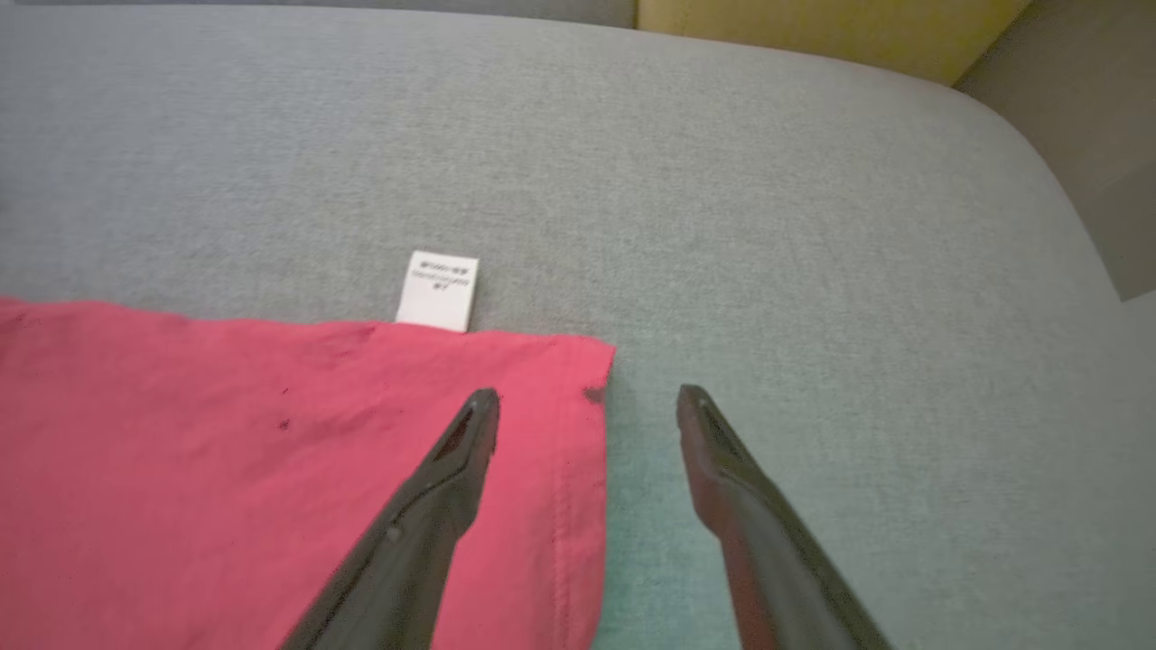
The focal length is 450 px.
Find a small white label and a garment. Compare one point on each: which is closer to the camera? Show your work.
Small white label: pixel (438, 292), depth: about 18.1 cm
Garment: pixel (271, 470), depth: about 14.3 cm
Compare the depths: 14.3 < 18.1
Closer to the camera: garment
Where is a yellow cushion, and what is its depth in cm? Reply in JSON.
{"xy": [813, 37], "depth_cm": 36.5}
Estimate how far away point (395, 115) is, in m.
0.22
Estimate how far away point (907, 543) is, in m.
0.17
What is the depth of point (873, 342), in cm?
19.5
